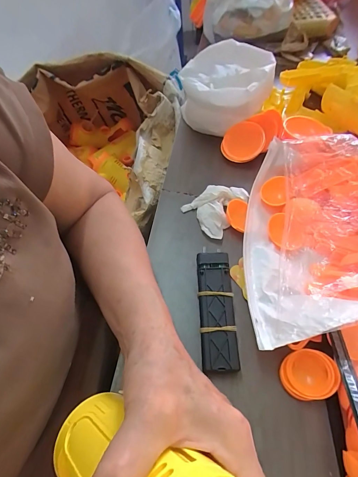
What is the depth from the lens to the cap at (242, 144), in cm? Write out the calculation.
Edges: (221, 142), (265, 141)
Real size across the line of sight ≈ 6.0 cm
Apparent size = √((265 − 221)² + (142 − 141)²) = 44 px
Focal length ≈ 280 px
Distance = focal length × real size ÷ apparent size = 280 × 6.0 ÷ 44 = 38.2 cm
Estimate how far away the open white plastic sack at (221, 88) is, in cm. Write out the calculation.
Edges: (223, 40), (223, 136)
Real size across the line of sight ≈ 14.0 cm
Apparent size = 136 − 40 = 96 px
Distance = focal length × real size ÷ apparent size = 280 × 14.0 ÷ 96 = 40.8 cm
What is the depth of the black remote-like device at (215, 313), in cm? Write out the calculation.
Edges: (213, 252), (222, 373)
Real size across the line of sight ≈ 11.4 cm
Apparent size = √((222 − 213)² + (373 − 252)²) = 121 px
Distance = focal length × real size ÷ apparent size = 280 × 11.4 ÷ 121 = 26.4 cm
